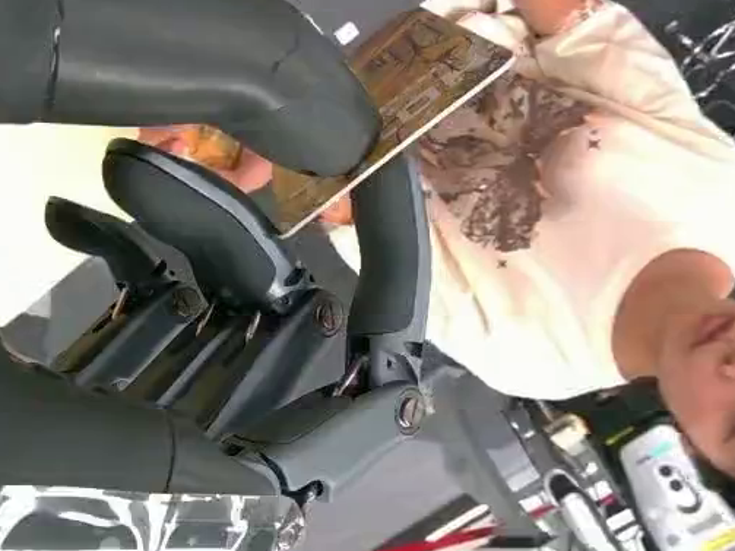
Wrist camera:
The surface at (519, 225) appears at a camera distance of 0.738 m.
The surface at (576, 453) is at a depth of 1.942 m.
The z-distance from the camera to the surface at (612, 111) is 0.741 m.
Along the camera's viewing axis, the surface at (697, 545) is 1.602 m out.
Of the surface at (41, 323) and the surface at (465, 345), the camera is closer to the surface at (465, 345).
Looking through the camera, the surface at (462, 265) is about 0.753 m away.
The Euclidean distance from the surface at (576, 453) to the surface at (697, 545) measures 0.420 m.
